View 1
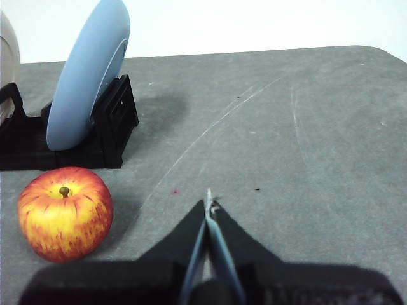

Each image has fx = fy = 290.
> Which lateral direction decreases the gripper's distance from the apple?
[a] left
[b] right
[a] left
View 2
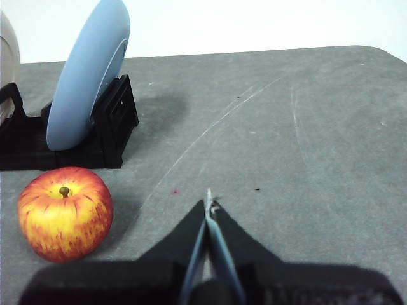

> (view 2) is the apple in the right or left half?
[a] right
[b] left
[b] left
